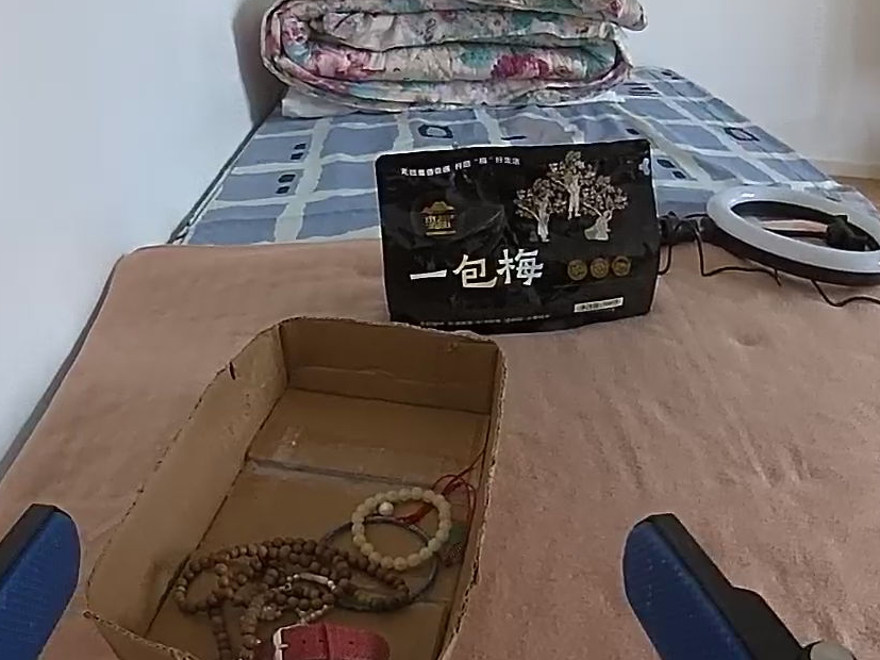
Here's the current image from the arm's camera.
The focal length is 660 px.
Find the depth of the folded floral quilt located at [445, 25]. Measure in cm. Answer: 113.6 centimetres or so.
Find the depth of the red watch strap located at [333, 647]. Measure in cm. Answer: 25.2 centimetres or so.
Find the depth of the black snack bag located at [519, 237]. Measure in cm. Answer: 52.1 centimetres or so.
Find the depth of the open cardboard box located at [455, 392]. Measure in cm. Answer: 44.9 centimetres or so.
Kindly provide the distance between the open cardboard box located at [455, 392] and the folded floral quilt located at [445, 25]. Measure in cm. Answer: Roughly 92.8 centimetres.
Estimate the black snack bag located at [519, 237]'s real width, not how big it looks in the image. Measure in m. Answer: Roughly 0.154 metres.
